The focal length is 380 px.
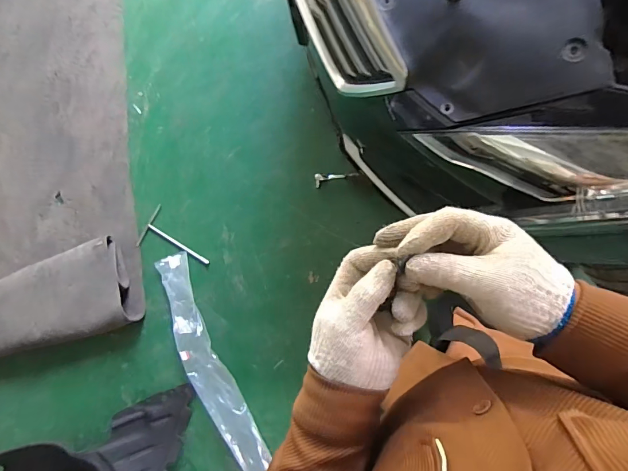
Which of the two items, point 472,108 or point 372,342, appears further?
point 472,108

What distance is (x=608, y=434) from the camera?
23.3 cm

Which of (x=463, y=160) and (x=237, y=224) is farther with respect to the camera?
(x=237, y=224)

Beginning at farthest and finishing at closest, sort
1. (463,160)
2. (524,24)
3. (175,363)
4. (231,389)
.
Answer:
(175,363), (231,389), (463,160), (524,24)

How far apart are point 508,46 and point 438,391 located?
1.621 feet

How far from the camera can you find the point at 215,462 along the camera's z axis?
4.802ft

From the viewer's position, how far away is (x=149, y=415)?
144.0cm

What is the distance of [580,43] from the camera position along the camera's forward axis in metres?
0.534

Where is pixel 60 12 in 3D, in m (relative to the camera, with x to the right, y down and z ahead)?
(-1.055, -0.919, 1.647)

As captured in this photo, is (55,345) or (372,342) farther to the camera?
(55,345)

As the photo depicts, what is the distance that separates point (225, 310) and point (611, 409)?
1.346 meters

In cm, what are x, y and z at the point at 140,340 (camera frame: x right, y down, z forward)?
(-70.1, 42.9, 150.9)

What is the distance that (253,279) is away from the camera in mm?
1488

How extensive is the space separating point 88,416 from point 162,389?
14.59 inches

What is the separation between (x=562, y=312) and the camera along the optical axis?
0.291 m

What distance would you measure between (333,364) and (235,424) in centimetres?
128.7

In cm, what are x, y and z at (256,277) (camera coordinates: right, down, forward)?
(-22.8, 17.3, 148.9)

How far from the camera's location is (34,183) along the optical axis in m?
1.608

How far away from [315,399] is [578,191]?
0.517m

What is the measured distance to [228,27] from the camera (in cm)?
157.7

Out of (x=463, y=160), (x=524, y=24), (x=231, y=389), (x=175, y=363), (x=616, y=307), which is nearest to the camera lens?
(x=616, y=307)

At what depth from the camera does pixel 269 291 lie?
1.485 m

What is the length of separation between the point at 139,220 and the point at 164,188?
0.543 ft
